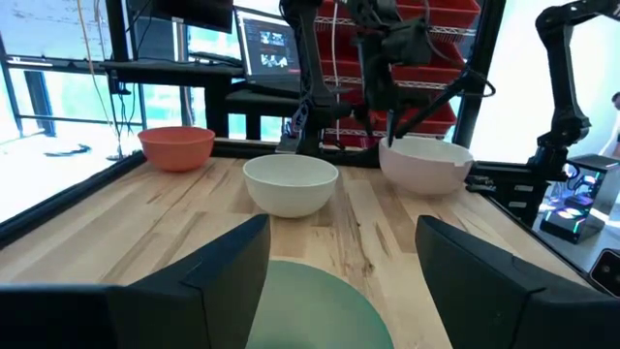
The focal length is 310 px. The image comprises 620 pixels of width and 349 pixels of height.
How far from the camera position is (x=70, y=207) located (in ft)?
1.562

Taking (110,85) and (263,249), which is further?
(110,85)

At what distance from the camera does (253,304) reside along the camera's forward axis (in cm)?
8.8

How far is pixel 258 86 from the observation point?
122.9 centimetres

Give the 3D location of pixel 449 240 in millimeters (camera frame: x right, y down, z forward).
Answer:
(36, 17, 83)

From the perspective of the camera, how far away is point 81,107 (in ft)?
8.369

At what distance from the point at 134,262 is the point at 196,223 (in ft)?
0.327

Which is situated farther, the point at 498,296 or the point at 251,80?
the point at 251,80

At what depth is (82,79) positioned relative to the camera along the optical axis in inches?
97.48

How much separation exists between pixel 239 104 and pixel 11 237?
0.813 m

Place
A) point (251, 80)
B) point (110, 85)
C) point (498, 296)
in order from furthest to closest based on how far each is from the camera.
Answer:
point (251, 80)
point (110, 85)
point (498, 296)

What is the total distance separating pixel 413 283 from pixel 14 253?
0.462 m

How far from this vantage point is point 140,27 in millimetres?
1135

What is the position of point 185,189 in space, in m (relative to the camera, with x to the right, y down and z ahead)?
(-0.221, 0.020, 0.544)

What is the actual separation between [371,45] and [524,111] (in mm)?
1264

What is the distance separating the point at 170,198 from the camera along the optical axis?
510mm

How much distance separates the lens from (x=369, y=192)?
0.570 meters
